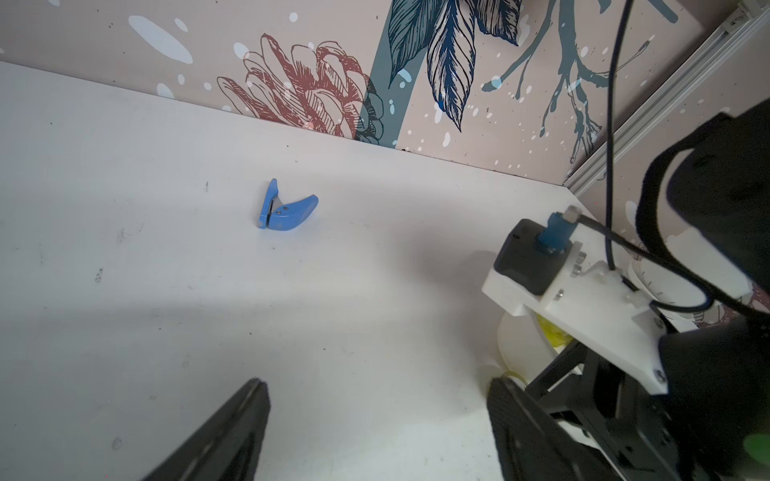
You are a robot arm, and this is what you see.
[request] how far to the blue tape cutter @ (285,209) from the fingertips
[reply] 21.4 centimeters
